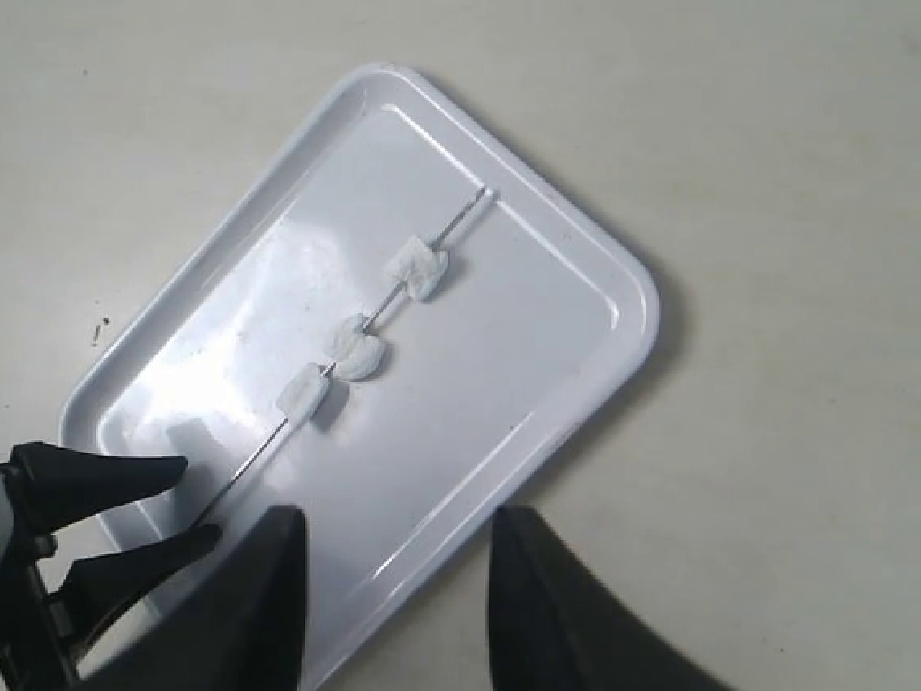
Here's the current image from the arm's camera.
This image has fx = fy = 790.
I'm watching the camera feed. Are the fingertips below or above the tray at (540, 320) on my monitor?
In the frame, the fingertips are below the tray at (540, 320).
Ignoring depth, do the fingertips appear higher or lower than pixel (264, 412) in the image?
In the image, the fingertips appear lower than pixel (264, 412).
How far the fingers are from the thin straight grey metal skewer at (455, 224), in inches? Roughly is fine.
It measures 9 in.
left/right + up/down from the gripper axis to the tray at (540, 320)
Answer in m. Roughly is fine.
Go 0.06 m right and 0.03 m down.
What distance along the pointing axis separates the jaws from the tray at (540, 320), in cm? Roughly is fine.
Around 20 cm forward.
